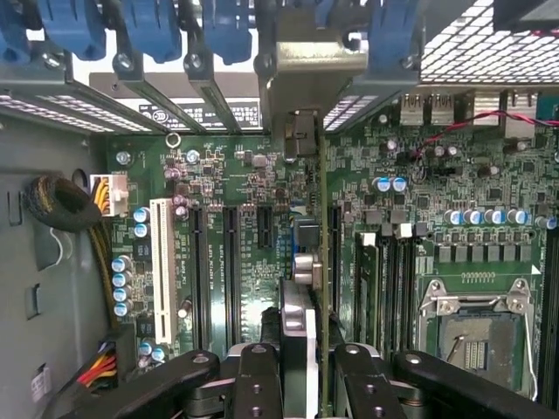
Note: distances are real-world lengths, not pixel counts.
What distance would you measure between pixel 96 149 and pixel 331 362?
0.591 feet

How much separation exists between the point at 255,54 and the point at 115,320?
0.613ft

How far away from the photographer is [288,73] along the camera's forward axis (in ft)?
0.307

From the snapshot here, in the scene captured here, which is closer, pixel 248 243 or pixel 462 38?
pixel 462 38

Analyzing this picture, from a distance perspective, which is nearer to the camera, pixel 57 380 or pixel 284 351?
pixel 284 351

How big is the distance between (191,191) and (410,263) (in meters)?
0.141

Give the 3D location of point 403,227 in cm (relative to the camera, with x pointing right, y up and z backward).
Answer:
(7.1, -0.8, -19.5)

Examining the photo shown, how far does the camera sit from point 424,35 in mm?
99

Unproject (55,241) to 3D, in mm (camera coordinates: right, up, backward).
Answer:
(-110, -14, -167)

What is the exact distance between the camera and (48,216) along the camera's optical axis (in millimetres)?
145

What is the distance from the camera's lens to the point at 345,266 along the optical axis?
214 millimetres

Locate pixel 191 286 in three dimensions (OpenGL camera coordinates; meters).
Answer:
(-0.054, -0.045, -0.212)

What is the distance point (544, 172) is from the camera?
214 mm

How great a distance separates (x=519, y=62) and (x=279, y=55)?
0.373 feet

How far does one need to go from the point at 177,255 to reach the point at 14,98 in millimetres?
120

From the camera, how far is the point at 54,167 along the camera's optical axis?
0.550 feet

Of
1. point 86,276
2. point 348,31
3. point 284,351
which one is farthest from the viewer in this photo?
point 86,276

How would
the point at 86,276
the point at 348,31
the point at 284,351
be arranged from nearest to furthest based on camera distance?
1. the point at 348,31
2. the point at 284,351
3. the point at 86,276

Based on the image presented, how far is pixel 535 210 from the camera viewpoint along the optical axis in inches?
8.47

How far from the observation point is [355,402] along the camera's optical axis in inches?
3.00

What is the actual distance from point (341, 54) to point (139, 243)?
0.164 meters

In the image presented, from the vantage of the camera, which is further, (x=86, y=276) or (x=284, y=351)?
(x=86, y=276)

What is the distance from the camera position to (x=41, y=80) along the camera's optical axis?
0.321 ft
